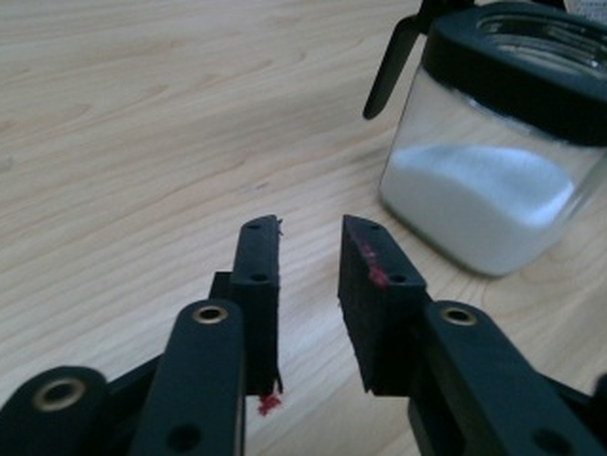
Taking depth into account, the spot at (x=606, y=278) and the jar at (x=522, y=133) are 94 mm apart.
The estimated depth of the jar at (x=522, y=133) from the camera is 137 mm.
Of the spot at (x=101, y=344) and the spot at (x=38, y=97), the more distant from the viewpoint is the spot at (x=38, y=97).
The estimated depth of the spot at (x=378, y=61) from the camera is 325 mm.
Seen from the camera, the spot at (x=346, y=190) lies at a depth of 208 mm.
Going straight from the spot at (x=346, y=190) to the spot at (x=101, y=344) covers 130 mm.
distance from the spot at (x=38, y=97) to the spot at (x=95, y=132) is roughly 54 mm
The picture puts the spot at (x=217, y=238) at a depth of 174 mm.
